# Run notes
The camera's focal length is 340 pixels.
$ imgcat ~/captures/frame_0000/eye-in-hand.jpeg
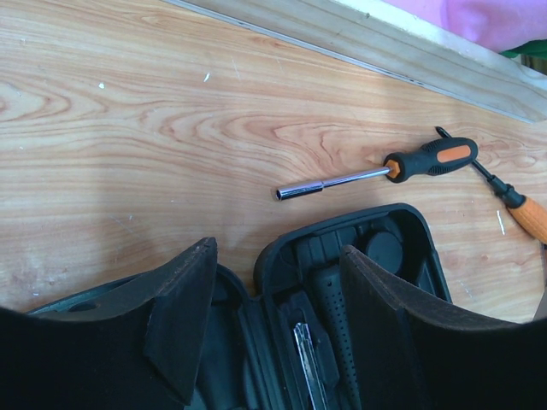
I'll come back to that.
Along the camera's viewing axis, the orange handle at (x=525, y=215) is 33.7 cm out.
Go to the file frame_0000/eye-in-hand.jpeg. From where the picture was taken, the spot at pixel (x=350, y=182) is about 26.4 cm away.
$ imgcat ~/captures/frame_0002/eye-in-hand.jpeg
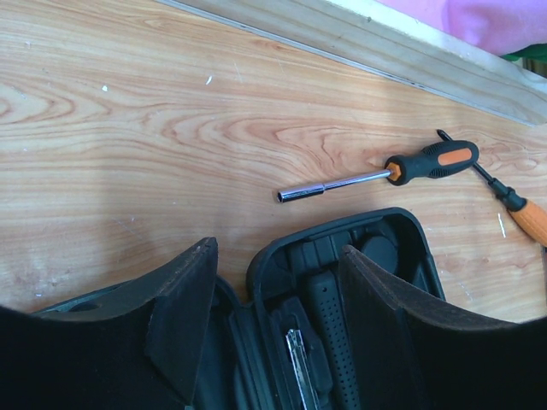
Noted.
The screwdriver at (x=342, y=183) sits 24.9 cm from the camera.
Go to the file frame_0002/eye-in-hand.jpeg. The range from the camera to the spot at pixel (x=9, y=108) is 17.3 cm.
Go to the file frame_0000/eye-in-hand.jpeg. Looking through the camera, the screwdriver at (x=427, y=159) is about 27.0 cm away.
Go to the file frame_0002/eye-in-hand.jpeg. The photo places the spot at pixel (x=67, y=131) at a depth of 18.3 cm.
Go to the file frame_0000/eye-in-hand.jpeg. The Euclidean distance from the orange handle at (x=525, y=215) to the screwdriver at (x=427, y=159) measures 15.5 cm.
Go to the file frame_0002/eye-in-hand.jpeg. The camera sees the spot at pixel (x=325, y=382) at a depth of 20.6 cm.
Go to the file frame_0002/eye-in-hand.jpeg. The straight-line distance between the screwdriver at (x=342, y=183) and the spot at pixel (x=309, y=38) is 11.0 cm.
